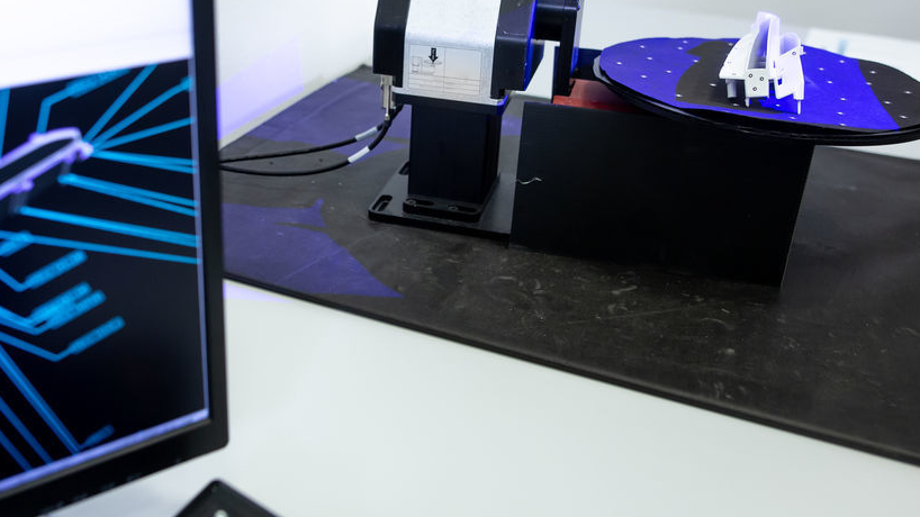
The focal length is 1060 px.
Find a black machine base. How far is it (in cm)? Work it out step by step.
Location: (658, 191)
Edge pixels: (516, 172), (799, 211)
Apparent size = √((799 - 516)² + (211 - 172)²) = 286 px
Actual size ≈ 31.5 cm
Depth = focal length · actual size / apparent size = 1060 · 31.5 / 286 = 116.7 cm
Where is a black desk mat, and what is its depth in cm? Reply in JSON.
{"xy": [643, 318], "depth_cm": 112.4}
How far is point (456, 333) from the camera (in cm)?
108.9
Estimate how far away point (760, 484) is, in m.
0.926
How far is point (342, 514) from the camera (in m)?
0.889
